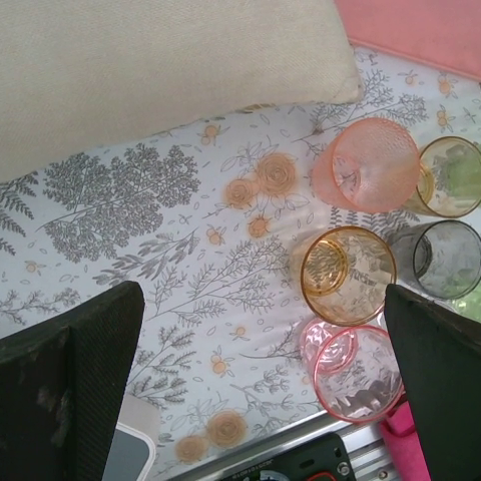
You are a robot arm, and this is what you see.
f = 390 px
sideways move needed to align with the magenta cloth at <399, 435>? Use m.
0.143 to the right
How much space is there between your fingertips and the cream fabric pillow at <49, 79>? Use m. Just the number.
0.207
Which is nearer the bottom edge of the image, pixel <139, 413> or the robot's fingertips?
pixel <139, 413>
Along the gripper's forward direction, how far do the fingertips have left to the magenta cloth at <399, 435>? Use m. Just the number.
0.026
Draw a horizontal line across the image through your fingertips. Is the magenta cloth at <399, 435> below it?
yes
